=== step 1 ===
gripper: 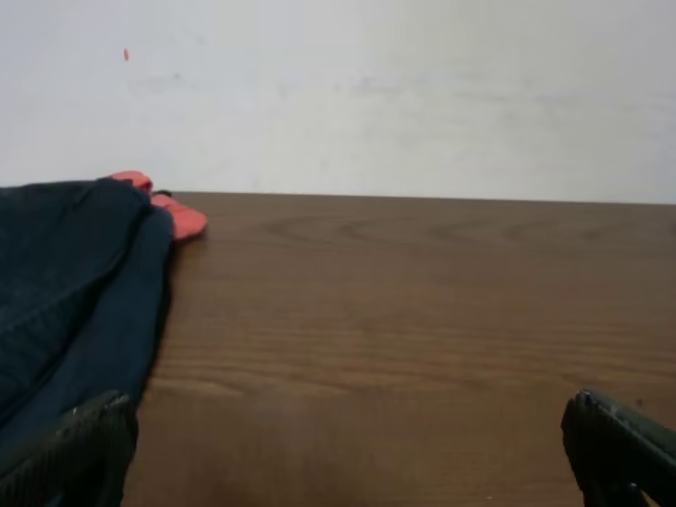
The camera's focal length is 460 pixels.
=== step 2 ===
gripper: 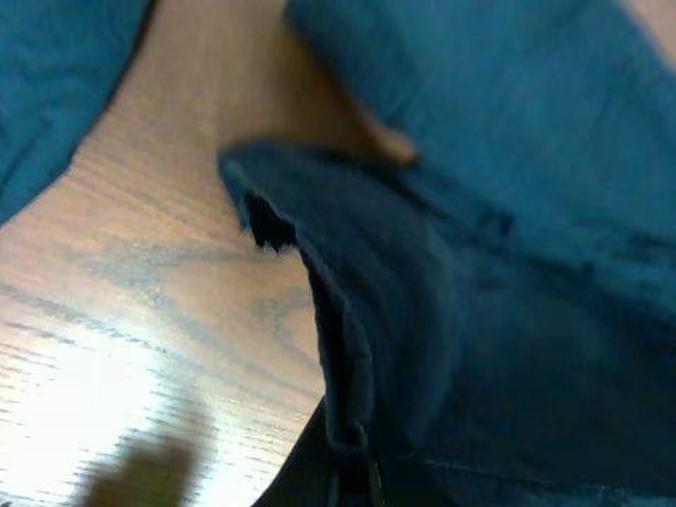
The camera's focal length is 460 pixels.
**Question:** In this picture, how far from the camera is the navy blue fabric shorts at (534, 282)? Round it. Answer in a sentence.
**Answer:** I'd estimate 0.38 meters.

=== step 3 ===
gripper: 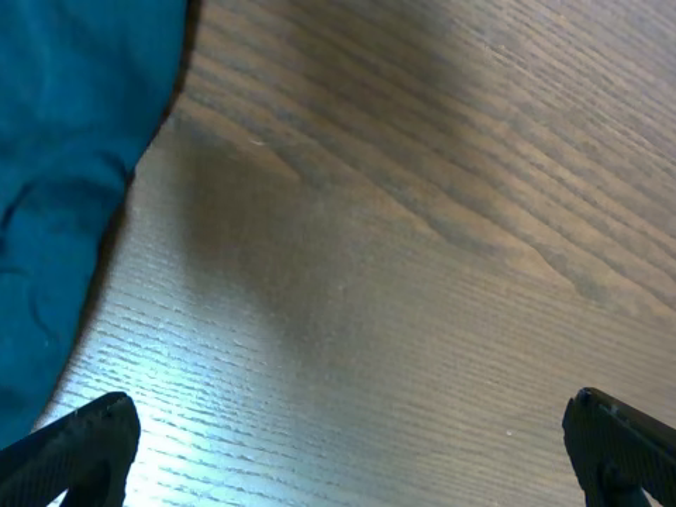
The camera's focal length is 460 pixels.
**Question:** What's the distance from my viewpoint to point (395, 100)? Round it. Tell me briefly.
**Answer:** About 0.22 meters from the camera.

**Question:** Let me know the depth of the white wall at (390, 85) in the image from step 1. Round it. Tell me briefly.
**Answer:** 0.56 meters, roughly.

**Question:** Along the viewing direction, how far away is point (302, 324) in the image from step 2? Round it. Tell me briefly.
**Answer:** 0.32 meters or so.

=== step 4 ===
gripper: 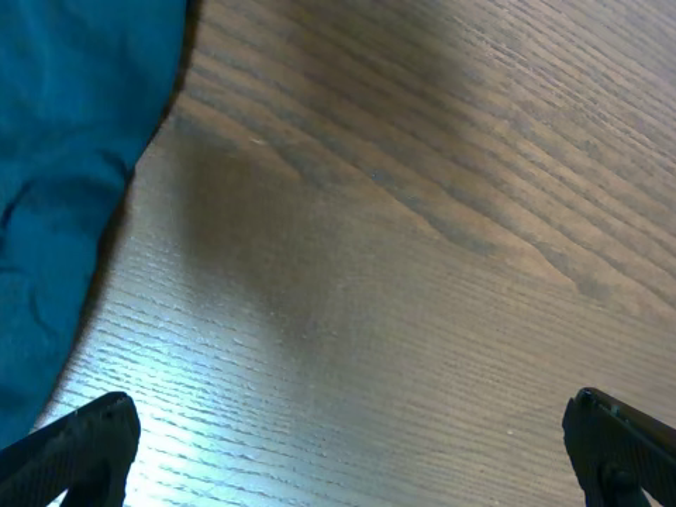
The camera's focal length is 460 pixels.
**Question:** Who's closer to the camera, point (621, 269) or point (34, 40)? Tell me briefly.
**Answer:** Point (34, 40), I think.

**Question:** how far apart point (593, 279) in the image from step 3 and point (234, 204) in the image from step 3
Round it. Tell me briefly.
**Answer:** Just about 0.20 meters.

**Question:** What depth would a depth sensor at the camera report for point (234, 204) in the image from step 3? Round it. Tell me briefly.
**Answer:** Roughly 0.21 meters.

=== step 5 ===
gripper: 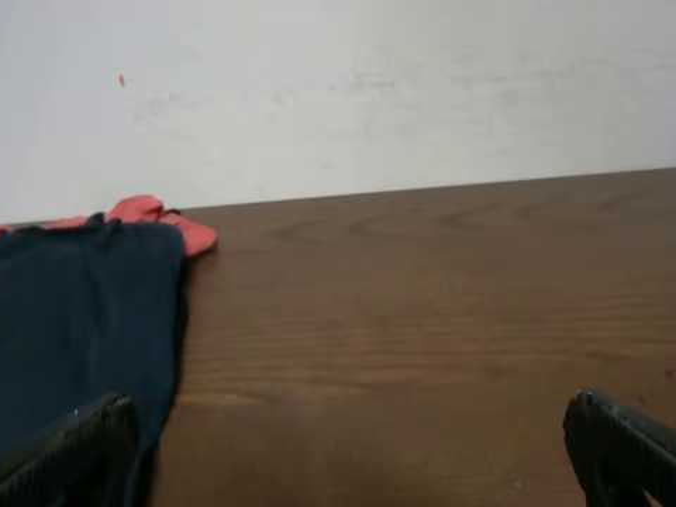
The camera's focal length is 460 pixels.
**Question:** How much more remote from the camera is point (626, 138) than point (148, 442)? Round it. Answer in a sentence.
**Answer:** Point (626, 138) is 0.34 meters farther back.

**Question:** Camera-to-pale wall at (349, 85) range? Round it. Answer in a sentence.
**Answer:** It's roughly 0.55 meters from the lens.

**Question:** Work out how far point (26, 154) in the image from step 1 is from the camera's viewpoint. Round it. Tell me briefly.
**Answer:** Depth: 0.56 meters.

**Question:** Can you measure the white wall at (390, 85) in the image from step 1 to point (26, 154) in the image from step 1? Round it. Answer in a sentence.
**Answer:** It comes to 0.45 meters.

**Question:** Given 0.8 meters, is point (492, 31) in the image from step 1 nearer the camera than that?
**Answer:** Yes

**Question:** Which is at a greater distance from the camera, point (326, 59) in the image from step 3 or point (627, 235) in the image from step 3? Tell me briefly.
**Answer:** Farther: point (627, 235) in the image from step 3

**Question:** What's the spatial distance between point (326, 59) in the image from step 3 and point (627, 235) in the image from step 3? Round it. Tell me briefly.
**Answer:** 0.19 meters

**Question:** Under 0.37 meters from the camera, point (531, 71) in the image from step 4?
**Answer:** Yes

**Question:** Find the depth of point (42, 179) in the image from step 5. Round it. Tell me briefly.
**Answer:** About 0.57 meters from the camera.

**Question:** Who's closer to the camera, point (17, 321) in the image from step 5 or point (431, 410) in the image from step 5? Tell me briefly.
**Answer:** Point (431, 410) in the image from step 5, it seems.

